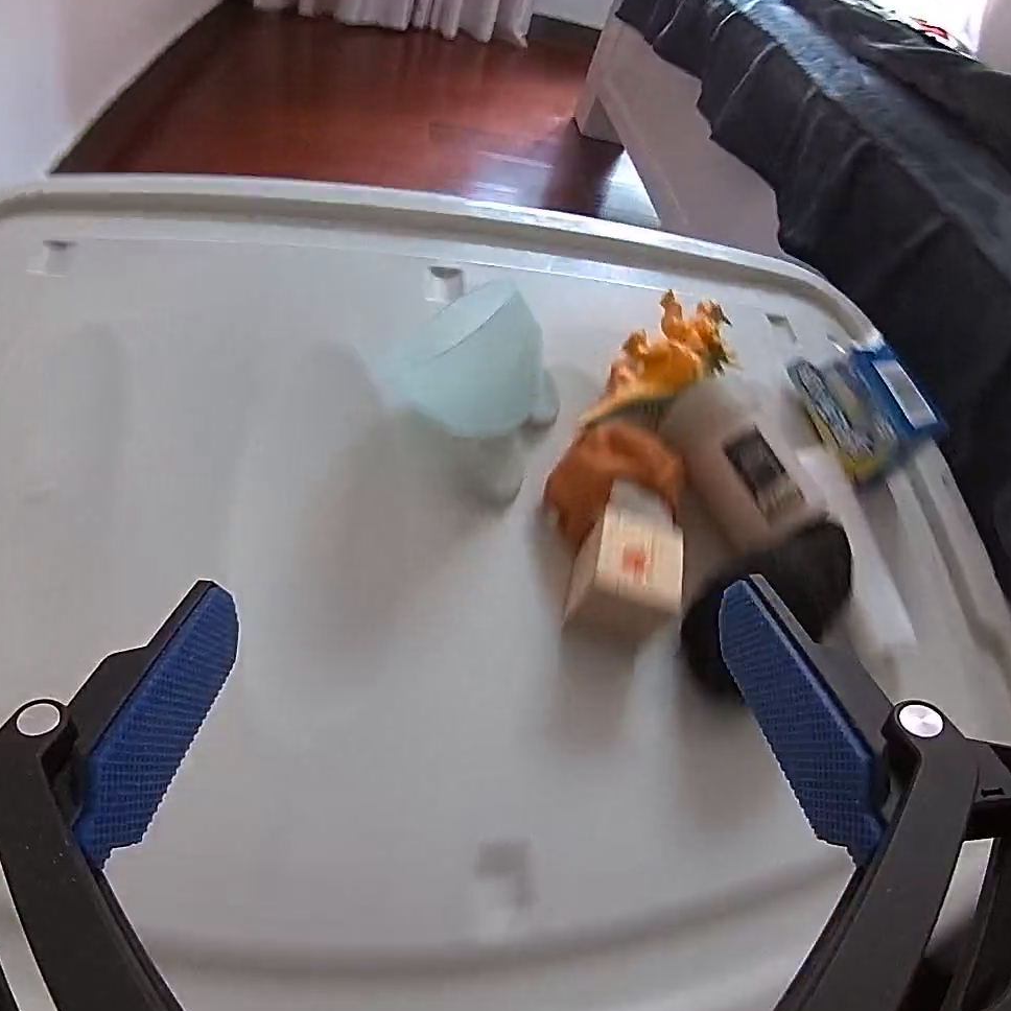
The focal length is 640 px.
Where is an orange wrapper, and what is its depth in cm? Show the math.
Pixel: (609, 460)
Edge pixels: (544, 503), (677, 453)
Size in pixels = sqrt((677 - 544)^2 + (503 - 453)^2) = 142 px
True size: about 5.9 cm
Depth = focal length * true size / size in pixels = 640 * 5.9 / 142 = 26.6 cm
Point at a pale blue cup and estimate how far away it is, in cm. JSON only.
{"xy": [473, 371], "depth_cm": 23.9}
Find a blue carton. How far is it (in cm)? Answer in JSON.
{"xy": [865, 402], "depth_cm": 29.0}
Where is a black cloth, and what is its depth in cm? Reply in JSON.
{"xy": [802, 574], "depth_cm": 21.3}
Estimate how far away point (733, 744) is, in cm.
21.0
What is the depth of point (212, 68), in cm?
127.5
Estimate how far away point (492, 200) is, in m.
1.106
